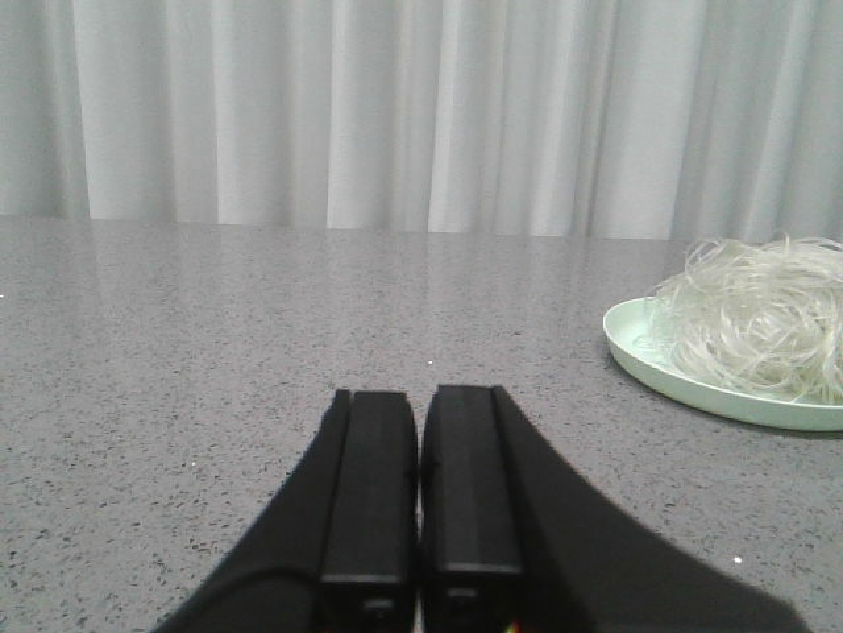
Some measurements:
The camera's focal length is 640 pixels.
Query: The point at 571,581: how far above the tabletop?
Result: Its height is 12.4 cm.
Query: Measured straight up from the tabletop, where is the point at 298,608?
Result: Its height is 12.1 cm.
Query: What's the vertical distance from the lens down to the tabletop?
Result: The camera is at 17.1 cm.
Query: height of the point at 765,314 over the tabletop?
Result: It's 5.1 cm up.
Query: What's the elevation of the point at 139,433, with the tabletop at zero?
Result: It's 0.0 cm up.
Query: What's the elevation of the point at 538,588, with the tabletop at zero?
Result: It's 11.8 cm up.
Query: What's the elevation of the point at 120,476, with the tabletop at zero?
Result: It's 0.0 cm up.
